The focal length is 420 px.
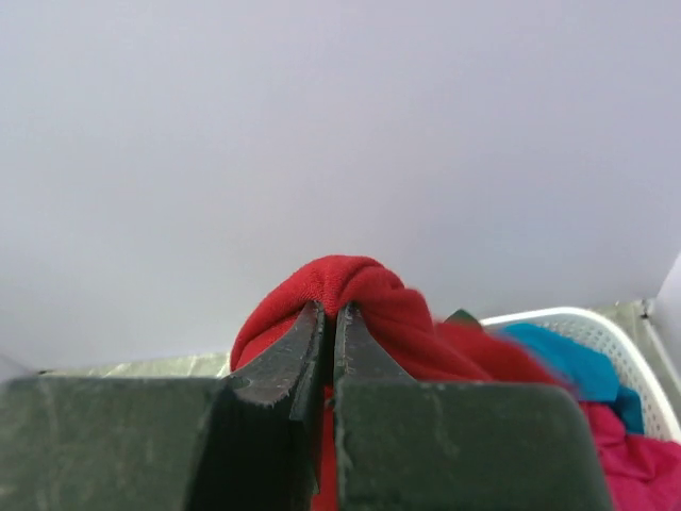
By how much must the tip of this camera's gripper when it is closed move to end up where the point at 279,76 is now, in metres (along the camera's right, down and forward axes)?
(-0.060, -0.184, 0.240)

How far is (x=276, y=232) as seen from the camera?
0.547m

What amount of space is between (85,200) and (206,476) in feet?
1.881

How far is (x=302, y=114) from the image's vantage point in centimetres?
41.8

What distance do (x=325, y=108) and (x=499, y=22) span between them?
0.171 m

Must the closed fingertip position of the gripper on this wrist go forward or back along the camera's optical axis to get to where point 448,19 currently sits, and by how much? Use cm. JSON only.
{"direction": "forward", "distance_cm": 20.1}

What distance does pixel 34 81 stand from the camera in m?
0.394

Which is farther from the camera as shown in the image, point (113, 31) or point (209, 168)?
point (209, 168)

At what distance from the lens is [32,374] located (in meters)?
0.865

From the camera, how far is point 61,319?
2.355 ft

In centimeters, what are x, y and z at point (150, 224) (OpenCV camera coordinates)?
(-25.6, -3.8, 53.7)

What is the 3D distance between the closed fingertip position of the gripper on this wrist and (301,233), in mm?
406

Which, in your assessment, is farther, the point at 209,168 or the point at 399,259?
the point at 399,259

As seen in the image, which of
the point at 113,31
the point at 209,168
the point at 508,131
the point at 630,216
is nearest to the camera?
the point at 113,31

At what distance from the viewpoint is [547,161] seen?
0.458 metres

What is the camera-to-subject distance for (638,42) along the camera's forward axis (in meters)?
0.361

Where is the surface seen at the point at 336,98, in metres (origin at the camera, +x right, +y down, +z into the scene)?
(-0.012, -0.150, 0.405)

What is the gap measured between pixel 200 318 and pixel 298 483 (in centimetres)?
68.7

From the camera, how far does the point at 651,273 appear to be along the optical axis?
1.984 feet

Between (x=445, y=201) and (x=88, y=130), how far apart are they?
1.313 feet

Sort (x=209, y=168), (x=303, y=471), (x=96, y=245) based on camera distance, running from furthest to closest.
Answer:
(x=96, y=245)
(x=209, y=168)
(x=303, y=471)

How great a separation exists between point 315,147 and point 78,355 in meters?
0.693

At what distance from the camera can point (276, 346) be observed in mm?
98

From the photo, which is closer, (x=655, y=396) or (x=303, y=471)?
(x=303, y=471)

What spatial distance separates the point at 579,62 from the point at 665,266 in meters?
0.380

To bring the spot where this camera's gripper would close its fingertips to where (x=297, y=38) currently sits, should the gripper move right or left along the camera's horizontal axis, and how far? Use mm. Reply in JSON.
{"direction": "left", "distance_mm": 40}

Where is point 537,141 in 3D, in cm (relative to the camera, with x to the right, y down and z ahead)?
(19.9, -11.9, 43.9)
